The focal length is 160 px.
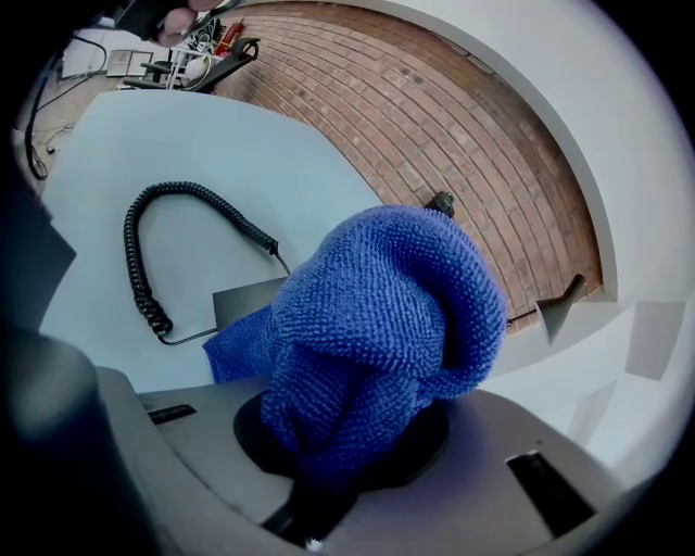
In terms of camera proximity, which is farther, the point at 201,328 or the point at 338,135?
the point at 338,135

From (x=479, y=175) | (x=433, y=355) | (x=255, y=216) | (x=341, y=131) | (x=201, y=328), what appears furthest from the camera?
(x=341, y=131)

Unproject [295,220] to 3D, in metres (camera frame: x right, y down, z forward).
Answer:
(-0.074, -0.077, 0.222)

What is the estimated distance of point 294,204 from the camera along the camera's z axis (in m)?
0.239

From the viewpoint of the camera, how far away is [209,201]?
0.443ft

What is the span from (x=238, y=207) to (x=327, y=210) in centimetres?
16.7

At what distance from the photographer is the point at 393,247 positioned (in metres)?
0.058

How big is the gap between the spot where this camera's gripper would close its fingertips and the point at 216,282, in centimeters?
11.4

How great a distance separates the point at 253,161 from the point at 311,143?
1.043 feet

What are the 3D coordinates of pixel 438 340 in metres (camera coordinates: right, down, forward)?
(0.034, 0.024, 0.055)

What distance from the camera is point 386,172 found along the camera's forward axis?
557mm

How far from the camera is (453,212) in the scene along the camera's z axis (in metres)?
0.446

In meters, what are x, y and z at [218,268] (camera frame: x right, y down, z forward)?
(-0.114, -0.006, 0.124)

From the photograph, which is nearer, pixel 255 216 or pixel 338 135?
pixel 255 216

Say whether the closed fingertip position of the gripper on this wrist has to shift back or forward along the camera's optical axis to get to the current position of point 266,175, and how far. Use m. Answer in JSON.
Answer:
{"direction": "forward", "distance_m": 0.119}

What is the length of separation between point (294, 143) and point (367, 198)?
273 millimetres

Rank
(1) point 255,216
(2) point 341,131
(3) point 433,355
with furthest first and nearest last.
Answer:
(2) point 341,131 > (1) point 255,216 > (3) point 433,355

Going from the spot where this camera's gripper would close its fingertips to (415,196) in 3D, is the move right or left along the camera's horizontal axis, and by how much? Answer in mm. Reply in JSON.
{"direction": "right", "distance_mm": 254}

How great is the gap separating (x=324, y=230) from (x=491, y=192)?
0.574 m

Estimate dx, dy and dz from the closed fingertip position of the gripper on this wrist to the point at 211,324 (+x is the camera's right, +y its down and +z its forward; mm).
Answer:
(-96, -16, -6)

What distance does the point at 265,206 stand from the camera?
0.194 metres

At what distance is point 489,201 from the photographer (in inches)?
16.61

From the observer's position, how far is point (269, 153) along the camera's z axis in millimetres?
262

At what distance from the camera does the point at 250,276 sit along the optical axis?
14.1 centimetres

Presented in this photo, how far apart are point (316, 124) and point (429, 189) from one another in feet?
1.946

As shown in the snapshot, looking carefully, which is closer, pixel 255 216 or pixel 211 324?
pixel 211 324

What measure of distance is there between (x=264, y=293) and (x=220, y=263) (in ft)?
0.212
